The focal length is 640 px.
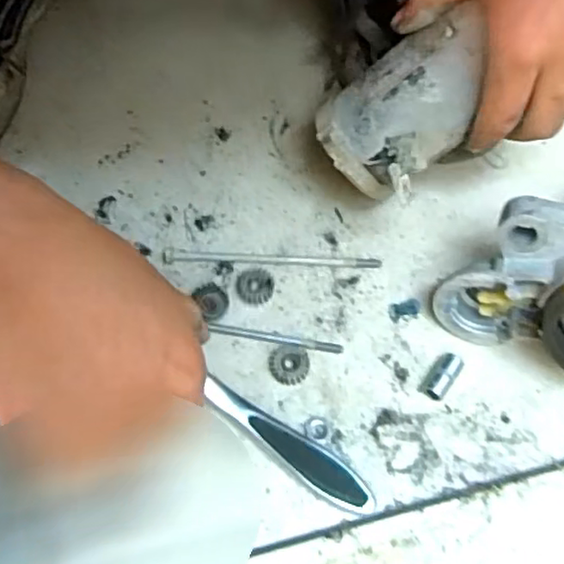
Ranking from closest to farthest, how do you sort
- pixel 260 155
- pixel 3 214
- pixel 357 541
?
pixel 3 214 < pixel 357 541 < pixel 260 155

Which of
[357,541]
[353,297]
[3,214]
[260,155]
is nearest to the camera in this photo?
[3,214]

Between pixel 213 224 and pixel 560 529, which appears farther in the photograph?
pixel 213 224

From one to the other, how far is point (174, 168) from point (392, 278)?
15.4 cm

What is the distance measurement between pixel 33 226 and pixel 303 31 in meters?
0.290

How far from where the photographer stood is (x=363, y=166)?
0.350 metres

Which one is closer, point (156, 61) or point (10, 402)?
point (10, 402)

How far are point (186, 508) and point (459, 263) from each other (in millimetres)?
210

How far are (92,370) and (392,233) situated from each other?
0.212 metres

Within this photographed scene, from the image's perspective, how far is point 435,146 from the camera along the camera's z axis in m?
0.348

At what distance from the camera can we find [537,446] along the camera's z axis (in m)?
0.346

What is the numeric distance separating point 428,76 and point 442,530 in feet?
0.750

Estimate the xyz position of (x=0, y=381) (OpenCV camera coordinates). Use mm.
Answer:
(-111, 39, 252)

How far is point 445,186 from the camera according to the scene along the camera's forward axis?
1.344ft

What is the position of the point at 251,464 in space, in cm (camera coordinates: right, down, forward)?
(-1.6, 9.4, 33.5)

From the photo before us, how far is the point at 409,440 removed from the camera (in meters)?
0.344

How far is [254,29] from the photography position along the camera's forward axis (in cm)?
46.1

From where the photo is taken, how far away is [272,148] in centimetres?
41.7

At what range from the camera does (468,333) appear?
36.4cm

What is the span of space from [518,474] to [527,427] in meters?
0.025

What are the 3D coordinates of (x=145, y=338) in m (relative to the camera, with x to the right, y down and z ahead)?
(-0.055, 0.022, 0.259)

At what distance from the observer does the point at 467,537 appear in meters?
0.326

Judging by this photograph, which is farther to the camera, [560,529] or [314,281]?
[314,281]
